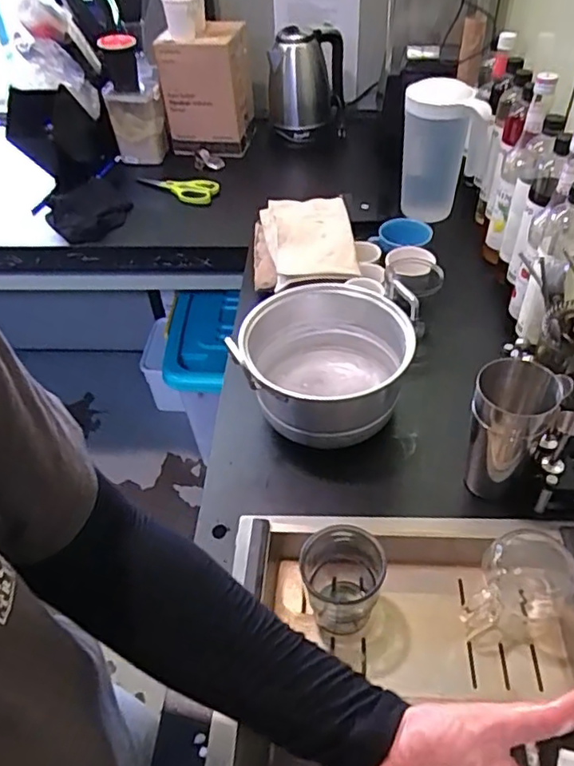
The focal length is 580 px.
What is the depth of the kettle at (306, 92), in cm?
135.8
